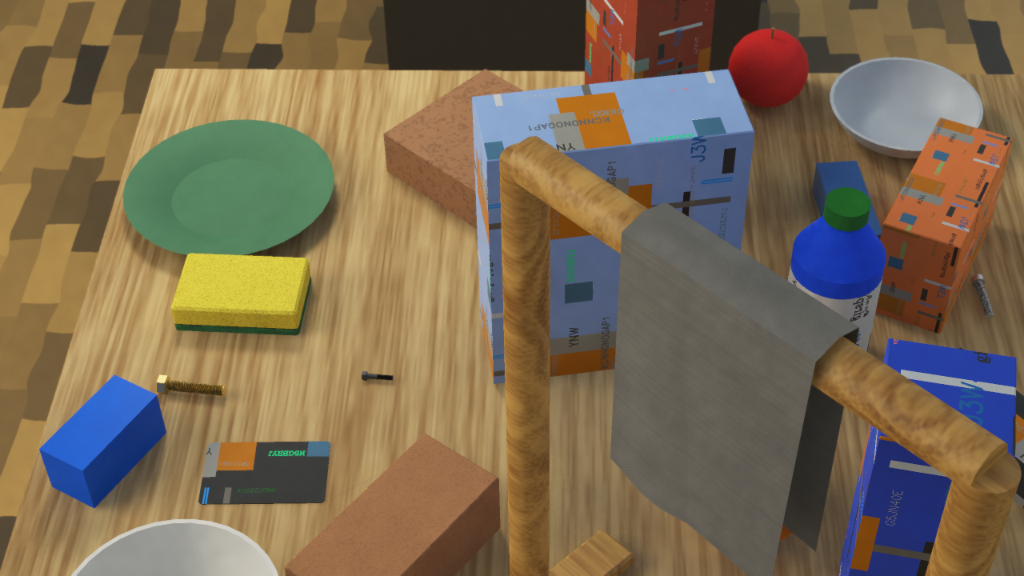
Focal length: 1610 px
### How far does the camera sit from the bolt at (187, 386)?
Somewhere near 116.0 cm.

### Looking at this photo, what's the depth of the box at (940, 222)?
Approximately 115.5 cm.

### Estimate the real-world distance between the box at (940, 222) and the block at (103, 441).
Somewhere around 60.4 cm.

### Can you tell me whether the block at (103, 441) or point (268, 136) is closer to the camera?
The block at (103, 441) is in front.

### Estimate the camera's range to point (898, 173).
132.9 cm from the camera.

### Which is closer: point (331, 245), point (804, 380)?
That would be point (804, 380).

